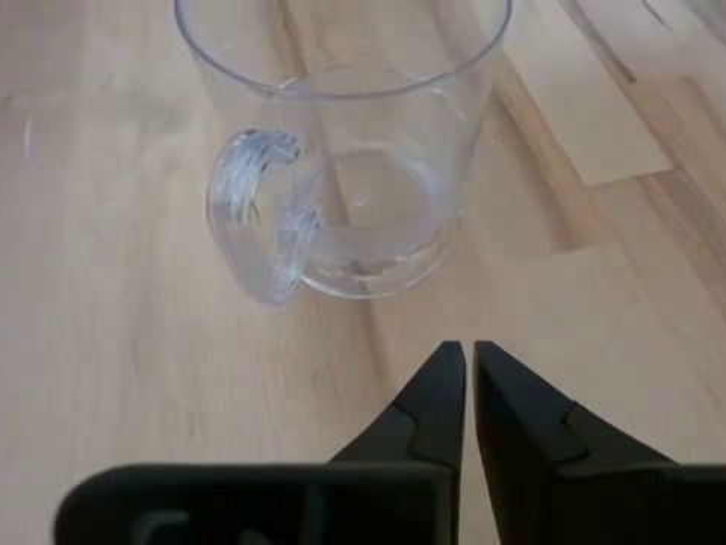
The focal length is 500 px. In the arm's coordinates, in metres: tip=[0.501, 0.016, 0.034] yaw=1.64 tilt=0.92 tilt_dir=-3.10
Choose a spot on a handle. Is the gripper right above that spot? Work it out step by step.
Handle: pixel (260, 211)
Going straight down, the gripper lands at: (457, 415)
Error right in the picture ≈ -0.069 m
Error up in the picture ≈ 0.071 m
Picture right, in the arm's axes = (cos(yaw), sin(yaw)) = (cos(1.64), sin(1.64)) = (-0.069, 0.998)
Picture up, in the arm's axes = (-sin(yaw), cos(yaw)) = (-0.998, -0.069)
Move = error right × picture right + error up × picture up = -0.069 × (-0.069, 0.998) + 0.071 × (-0.998, -0.069) = (-0.066, -0.074) m
Target = tip + move = (0.501, 0.016) + (-0.066, -0.074) = (0.435, -0.058) m
Distance to move = √((-0.066)² + (-0.074)²) = 0.099 m
Lined up (within 0.02 m)? 0.099 ≥ 0.02, so no
